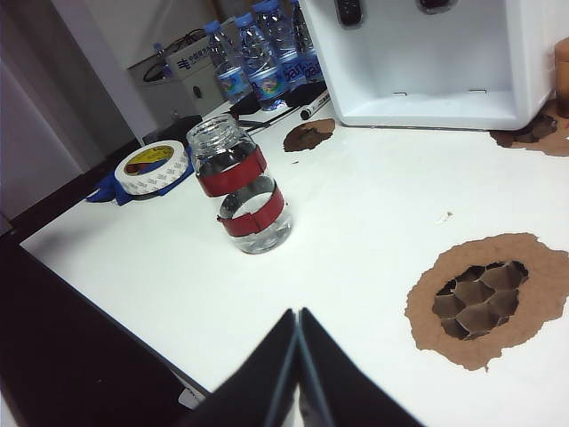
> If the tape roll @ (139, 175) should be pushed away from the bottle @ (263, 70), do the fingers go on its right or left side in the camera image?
right
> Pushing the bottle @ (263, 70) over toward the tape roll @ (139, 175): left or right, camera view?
left
